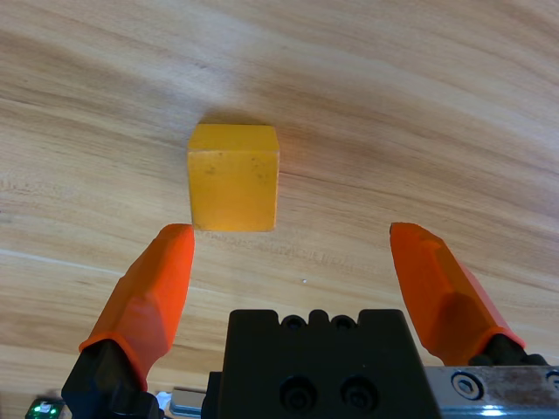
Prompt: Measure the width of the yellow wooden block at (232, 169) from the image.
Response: 3.8 centimeters.

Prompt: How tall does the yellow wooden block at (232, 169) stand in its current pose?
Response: 3.9 centimeters.

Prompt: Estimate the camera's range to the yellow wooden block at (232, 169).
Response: 14.5 centimeters.

